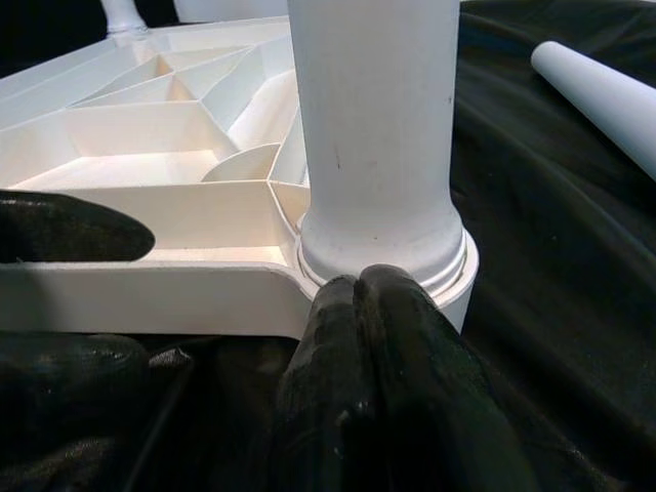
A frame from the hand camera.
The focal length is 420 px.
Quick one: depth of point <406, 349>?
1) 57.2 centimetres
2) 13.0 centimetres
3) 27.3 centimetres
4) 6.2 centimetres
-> 4
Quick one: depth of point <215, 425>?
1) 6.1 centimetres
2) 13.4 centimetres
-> 2
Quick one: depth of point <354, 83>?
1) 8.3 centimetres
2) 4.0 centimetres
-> 1
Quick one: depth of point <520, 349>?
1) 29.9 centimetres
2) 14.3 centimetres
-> 2
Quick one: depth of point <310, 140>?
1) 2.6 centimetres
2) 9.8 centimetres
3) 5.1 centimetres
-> 2
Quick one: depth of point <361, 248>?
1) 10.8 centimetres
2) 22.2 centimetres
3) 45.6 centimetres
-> 1
